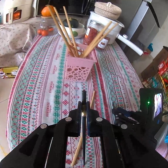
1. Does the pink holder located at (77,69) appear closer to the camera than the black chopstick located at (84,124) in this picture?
no
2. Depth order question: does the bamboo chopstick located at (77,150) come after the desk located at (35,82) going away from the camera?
no
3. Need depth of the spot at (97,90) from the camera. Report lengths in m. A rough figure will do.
It's about 0.27 m away.
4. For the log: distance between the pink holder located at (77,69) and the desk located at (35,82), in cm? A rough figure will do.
Around 14 cm, point to point.
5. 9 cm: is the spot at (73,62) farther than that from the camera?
yes
